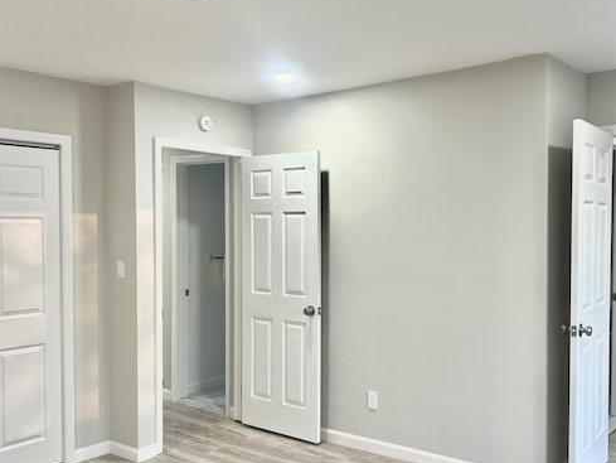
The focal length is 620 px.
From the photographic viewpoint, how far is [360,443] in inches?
167

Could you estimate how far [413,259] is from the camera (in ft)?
13.1

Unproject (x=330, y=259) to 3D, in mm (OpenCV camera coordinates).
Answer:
(165, 200, 4467)

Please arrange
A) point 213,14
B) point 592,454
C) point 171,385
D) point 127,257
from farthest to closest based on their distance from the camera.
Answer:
point 171,385 → point 127,257 → point 592,454 → point 213,14

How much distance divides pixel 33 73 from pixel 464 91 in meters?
2.66

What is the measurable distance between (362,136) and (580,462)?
2423 millimetres

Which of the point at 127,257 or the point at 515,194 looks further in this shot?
the point at 127,257

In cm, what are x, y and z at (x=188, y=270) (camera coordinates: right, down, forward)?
(-109, 36, 573)

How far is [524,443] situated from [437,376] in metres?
0.65

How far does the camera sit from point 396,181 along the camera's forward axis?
4.09 m

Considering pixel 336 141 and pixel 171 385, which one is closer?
pixel 336 141

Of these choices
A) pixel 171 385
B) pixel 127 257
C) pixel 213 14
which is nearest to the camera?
pixel 213 14

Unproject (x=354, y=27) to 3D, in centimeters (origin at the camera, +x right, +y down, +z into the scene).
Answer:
(23, -98, 299)

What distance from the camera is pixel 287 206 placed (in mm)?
4480

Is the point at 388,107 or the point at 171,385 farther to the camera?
the point at 171,385

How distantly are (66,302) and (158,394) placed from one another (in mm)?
855

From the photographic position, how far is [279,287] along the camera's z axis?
4546 millimetres

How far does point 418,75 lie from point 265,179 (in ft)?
4.52

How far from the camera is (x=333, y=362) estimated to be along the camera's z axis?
4432 millimetres

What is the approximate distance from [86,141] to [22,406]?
5.66ft

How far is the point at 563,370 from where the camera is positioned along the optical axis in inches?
144

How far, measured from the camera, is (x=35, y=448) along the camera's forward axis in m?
3.95

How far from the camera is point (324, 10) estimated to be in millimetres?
2766
